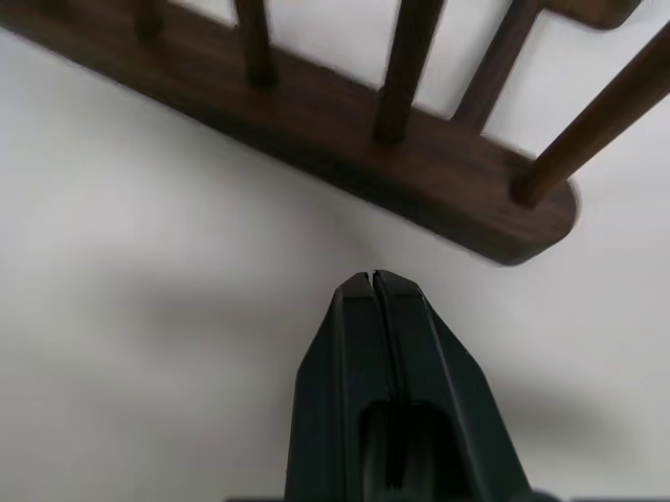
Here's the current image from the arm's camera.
less depth (the point at 337,74 vs the point at 417,458) ... The point at 417,458
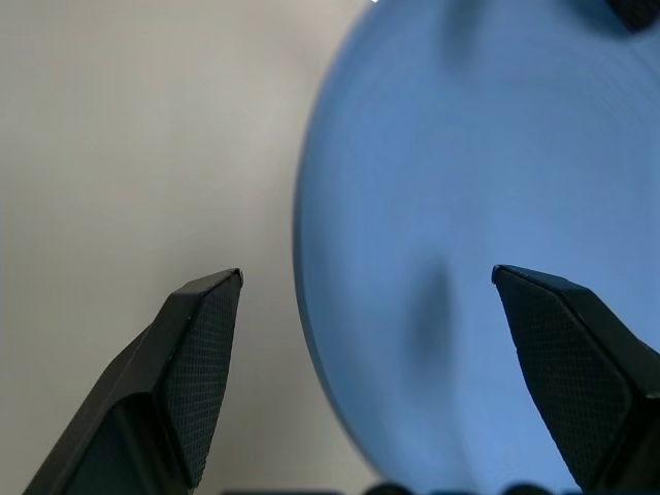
less depth (the point at 197,393 vs the point at 621,143) ... The point at 197,393
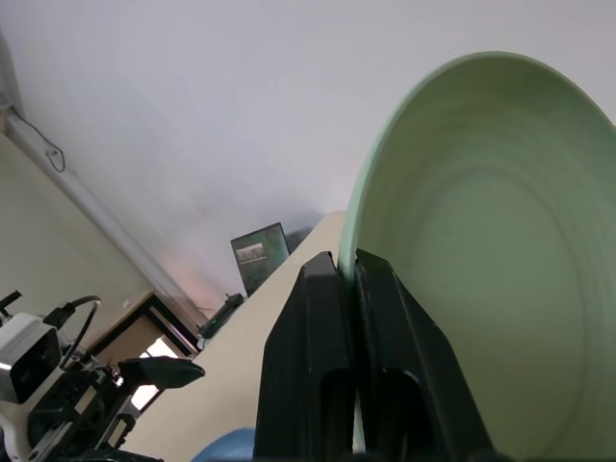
less depth (the point at 407,276 vs the point at 572,112) ... The point at 407,276
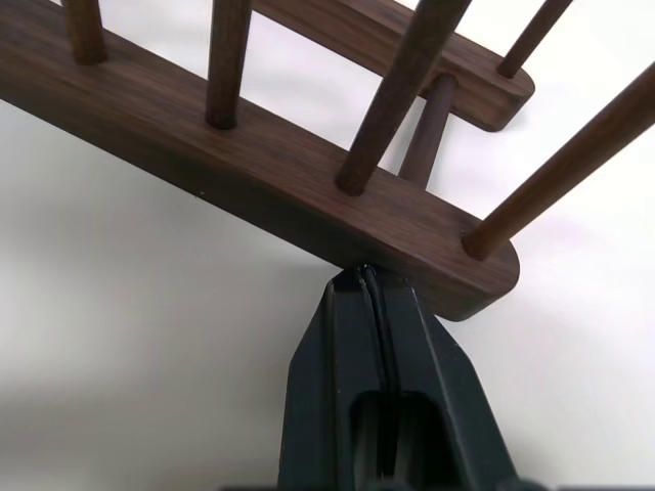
less depth (the point at 245,195 vs the point at 28,425) ... The point at 28,425
